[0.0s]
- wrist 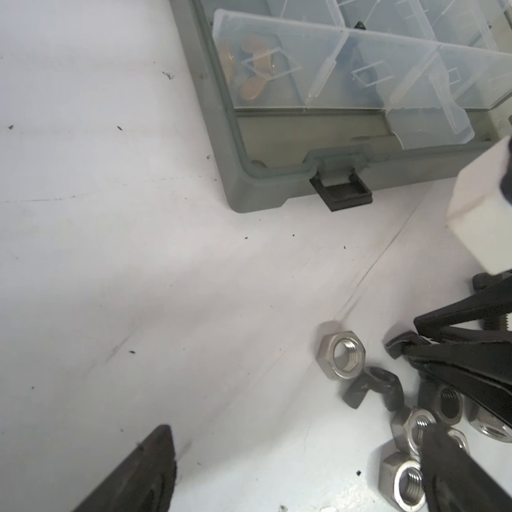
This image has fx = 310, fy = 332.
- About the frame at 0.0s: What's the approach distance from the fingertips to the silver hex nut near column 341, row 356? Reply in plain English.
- 7.1 cm.
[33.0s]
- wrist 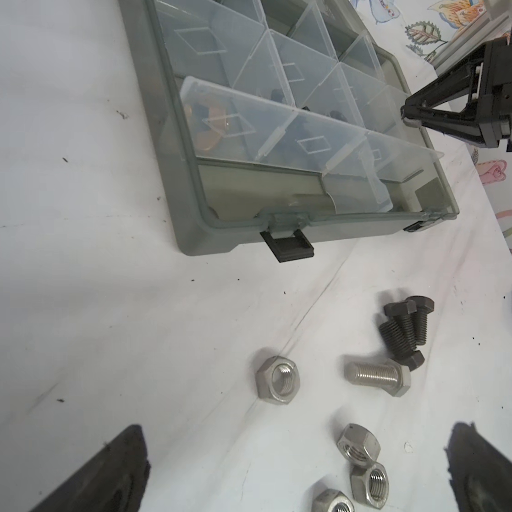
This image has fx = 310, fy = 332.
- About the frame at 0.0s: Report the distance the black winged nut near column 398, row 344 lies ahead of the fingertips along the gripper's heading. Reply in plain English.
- Approximately 9.1 cm.
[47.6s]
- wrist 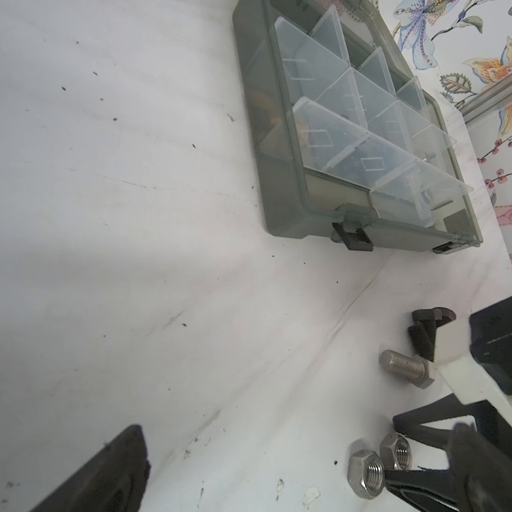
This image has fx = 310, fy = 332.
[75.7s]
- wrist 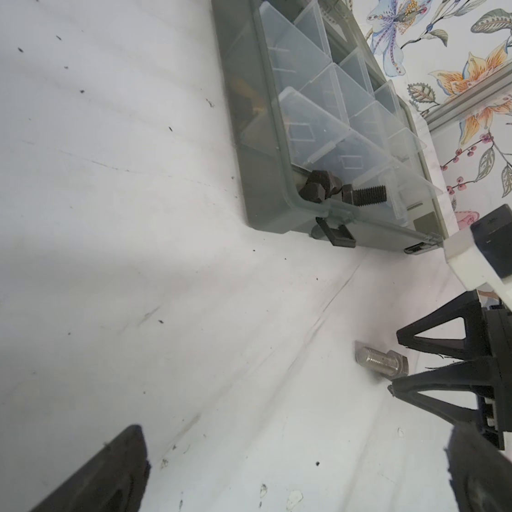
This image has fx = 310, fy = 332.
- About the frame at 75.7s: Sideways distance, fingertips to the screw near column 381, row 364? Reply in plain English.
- 7.1 cm to the right to line up with the screw near column 381, row 364.
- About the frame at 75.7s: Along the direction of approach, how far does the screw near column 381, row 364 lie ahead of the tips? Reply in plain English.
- It's 13.6 cm.
